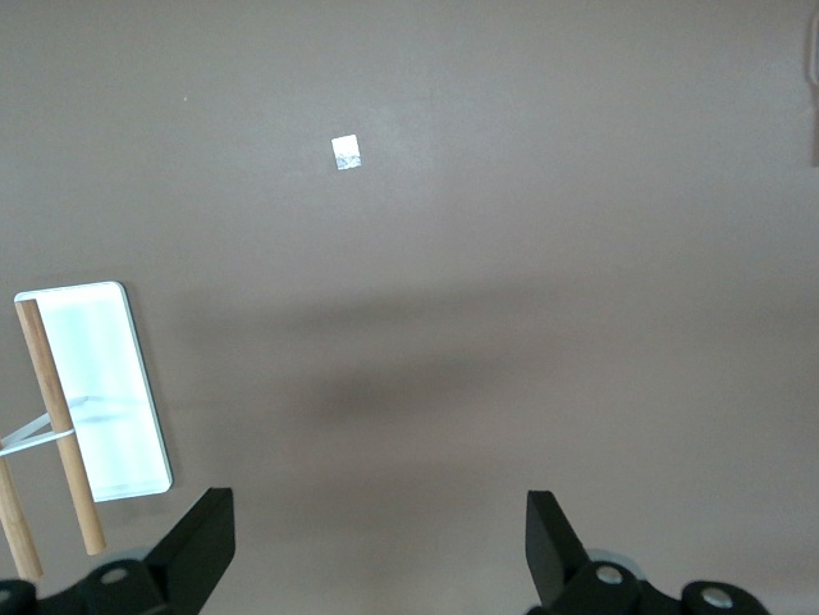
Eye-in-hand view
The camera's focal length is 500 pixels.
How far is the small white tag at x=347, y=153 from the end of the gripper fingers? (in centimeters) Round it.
41 cm.
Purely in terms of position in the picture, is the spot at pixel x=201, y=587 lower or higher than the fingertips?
Lower.
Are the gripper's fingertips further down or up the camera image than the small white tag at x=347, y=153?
Down.
